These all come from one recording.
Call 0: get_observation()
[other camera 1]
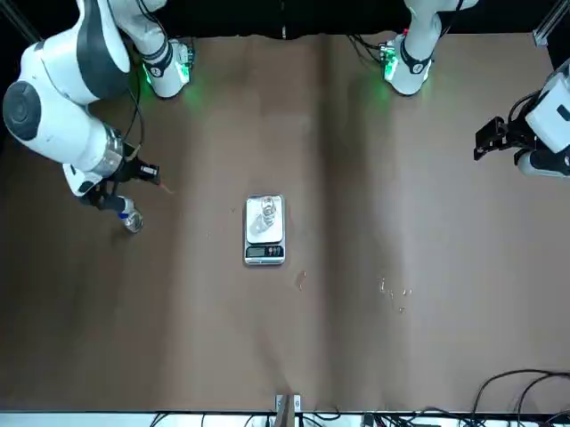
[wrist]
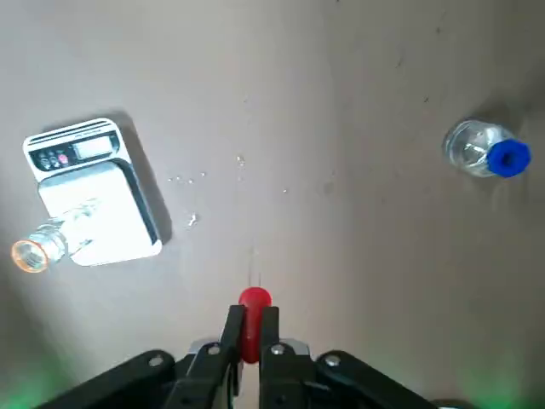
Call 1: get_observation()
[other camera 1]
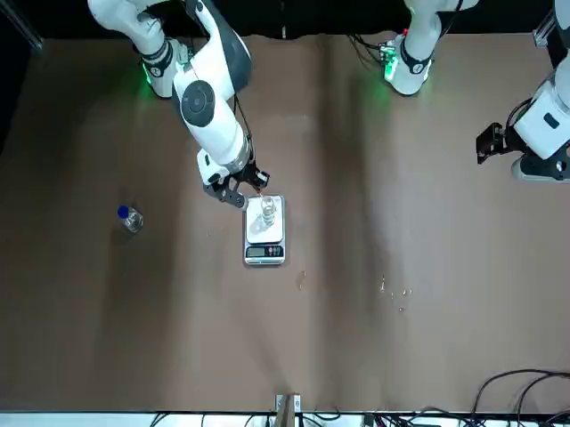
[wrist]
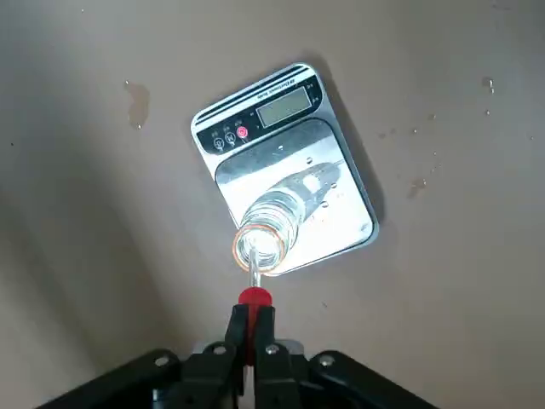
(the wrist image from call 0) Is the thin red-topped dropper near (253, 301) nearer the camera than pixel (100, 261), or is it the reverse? The thin red-topped dropper near (253, 301) is closer.
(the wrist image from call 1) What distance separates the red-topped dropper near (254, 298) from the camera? The red-topped dropper near (254, 298) sits about 15.5 cm away.
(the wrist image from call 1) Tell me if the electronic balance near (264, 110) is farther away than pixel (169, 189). No
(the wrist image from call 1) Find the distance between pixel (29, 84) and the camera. Estimated at 39.7 cm.
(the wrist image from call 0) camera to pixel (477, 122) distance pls About 38.5 cm.
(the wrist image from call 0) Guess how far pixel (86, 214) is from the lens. Around 46.3 cm.
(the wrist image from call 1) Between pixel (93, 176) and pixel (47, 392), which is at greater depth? Pixel (47, 392), it's more distant.
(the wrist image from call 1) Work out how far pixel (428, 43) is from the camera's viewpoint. 31.8 cm from the camera.
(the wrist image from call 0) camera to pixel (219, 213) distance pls I'd estimate 47.9 cm.
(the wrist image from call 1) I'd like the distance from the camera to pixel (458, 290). It's about 38.0 cm away.
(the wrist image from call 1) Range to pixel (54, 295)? The depth is 48.0 cm.
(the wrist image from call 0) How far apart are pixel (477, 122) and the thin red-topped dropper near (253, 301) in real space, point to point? Around 36.9 cm, point to point.
